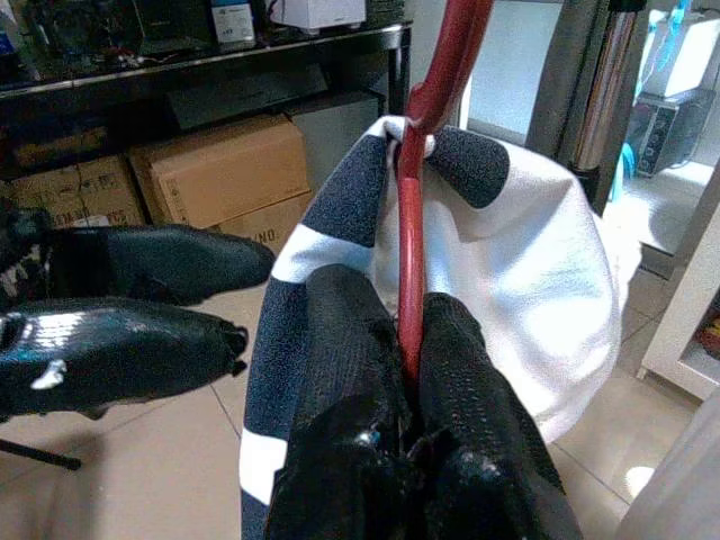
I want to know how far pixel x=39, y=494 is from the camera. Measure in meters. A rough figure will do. 0.92 meters.
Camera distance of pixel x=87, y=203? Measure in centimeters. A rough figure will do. 129 centimeters.
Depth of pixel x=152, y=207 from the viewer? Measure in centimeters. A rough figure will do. 134 centimeters.
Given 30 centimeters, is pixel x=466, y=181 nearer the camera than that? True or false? True.
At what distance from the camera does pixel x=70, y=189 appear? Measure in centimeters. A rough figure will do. 125 centimeters.
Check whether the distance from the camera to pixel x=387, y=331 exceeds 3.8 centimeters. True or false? True.
